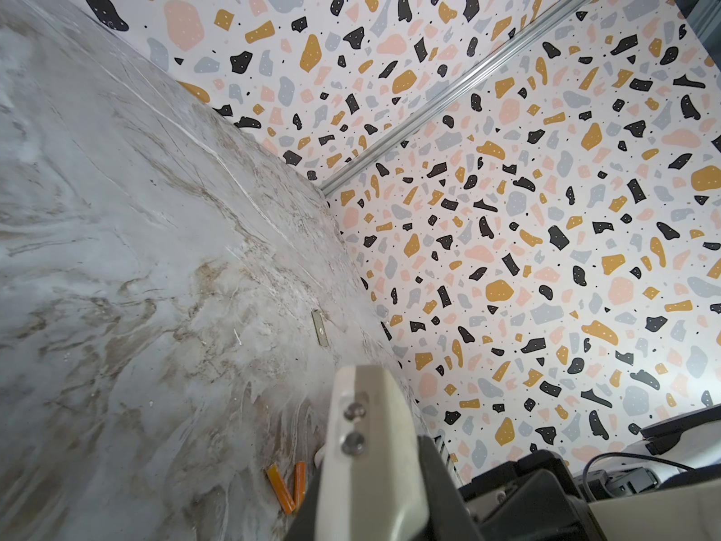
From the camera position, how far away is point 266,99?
2.069 feet

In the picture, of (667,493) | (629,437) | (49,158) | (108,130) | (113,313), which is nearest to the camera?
(667,493)

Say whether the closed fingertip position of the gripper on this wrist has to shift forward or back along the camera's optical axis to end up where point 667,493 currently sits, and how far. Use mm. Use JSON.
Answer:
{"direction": "forward", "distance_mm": 18}

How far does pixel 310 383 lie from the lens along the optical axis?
1.330 feet

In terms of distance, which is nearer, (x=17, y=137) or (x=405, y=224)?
(x=17, y=137)

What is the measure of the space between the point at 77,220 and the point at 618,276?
0.93 m

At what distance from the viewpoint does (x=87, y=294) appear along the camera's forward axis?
23.4cm

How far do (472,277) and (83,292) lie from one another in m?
0.74

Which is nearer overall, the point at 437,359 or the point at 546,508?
the point at 546,508

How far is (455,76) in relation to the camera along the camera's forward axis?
0.80 m

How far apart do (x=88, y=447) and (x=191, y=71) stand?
54.1cm

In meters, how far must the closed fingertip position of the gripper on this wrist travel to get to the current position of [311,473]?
0.29

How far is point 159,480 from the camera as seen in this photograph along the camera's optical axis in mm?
211

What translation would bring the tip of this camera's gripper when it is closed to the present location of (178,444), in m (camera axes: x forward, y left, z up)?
(0.140, 0.141, -0.068)

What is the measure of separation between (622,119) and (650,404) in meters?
0.61

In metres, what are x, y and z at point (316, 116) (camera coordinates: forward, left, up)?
(0.716, 0.098, 0.327)

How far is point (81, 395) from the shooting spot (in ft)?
0.66

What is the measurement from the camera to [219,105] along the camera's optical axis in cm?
59.8

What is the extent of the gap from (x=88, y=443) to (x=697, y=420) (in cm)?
56.7

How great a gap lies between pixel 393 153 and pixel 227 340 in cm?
72.3

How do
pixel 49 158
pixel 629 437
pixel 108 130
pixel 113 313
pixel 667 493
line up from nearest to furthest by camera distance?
pixel 667 493
pixel 113 313
pixel 49 158
pixel 108 130
pixel 629 437

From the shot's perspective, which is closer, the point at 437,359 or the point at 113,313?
the point at 113,313

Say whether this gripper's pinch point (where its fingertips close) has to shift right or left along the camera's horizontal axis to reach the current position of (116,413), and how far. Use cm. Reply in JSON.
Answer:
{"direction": "left", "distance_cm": 16.9}

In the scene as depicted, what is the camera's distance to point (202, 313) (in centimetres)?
31.3

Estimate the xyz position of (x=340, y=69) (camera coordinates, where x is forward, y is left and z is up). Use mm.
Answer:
(644, 38, 384)

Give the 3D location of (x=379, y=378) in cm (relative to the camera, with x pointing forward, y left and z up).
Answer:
(7.8, -0.5, -2.6)

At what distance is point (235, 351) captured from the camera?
324 mm
